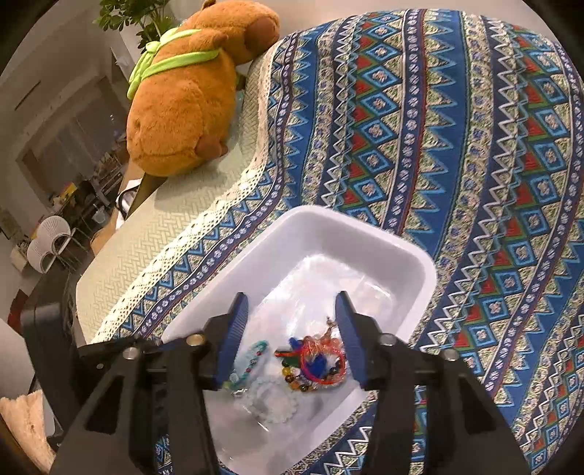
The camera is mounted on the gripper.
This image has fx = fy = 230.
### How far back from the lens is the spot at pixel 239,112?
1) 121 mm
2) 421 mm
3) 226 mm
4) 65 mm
2)

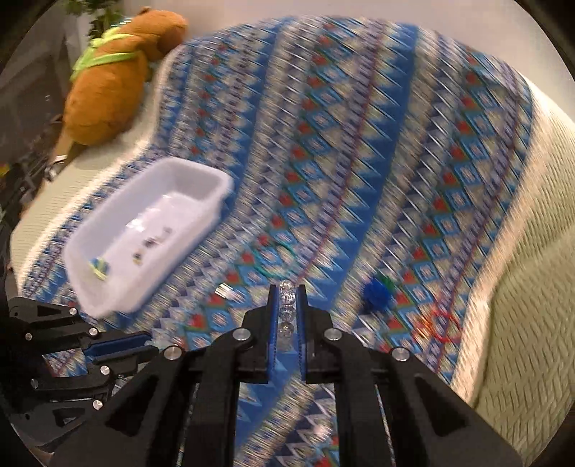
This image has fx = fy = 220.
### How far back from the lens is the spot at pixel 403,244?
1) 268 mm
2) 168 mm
1)

